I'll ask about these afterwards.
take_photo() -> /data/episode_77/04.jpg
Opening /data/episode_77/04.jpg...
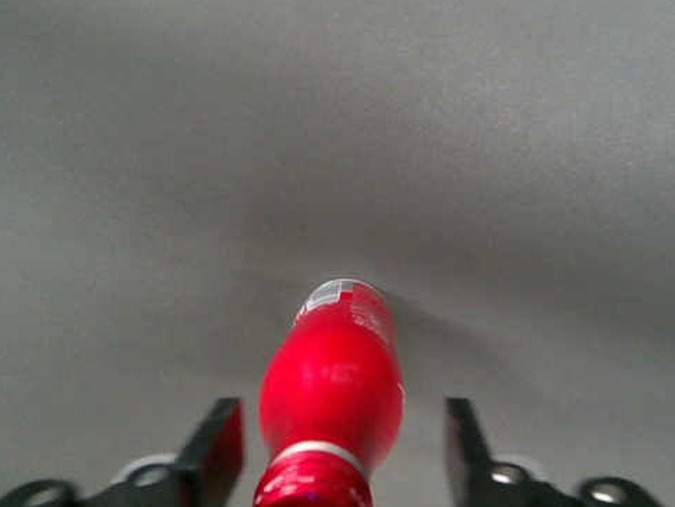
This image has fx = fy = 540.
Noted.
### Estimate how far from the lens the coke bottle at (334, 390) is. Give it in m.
0.150 meters

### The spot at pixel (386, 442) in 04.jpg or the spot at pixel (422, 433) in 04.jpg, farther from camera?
The spot at pixel (422, 433) in 04.jpg

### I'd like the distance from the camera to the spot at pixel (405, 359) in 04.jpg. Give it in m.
0.274 meters

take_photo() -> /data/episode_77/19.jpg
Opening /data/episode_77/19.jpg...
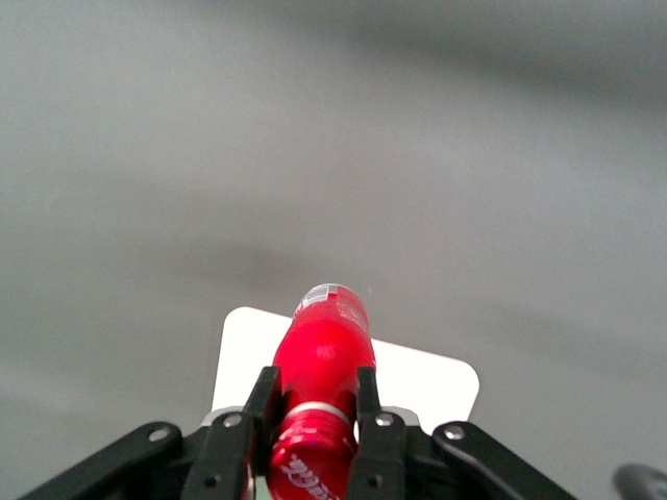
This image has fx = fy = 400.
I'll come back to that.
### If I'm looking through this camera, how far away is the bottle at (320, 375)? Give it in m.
0.144 meters

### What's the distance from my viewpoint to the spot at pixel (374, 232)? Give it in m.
0.400 meters

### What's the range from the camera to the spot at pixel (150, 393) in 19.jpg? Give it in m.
0.480 meters

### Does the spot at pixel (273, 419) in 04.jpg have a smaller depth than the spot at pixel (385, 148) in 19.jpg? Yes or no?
Yes

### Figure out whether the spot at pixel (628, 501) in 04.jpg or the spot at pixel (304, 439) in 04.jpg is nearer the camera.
The spot at pixel (628, 501) in 04.jpg

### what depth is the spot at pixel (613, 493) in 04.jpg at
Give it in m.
0.095 meters

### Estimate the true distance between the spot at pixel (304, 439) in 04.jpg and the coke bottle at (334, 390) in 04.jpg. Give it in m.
0.020 meters

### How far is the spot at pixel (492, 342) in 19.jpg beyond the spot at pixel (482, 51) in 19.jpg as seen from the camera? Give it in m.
0.061 meters

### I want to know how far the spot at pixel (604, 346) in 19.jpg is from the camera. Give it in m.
0.416 meters

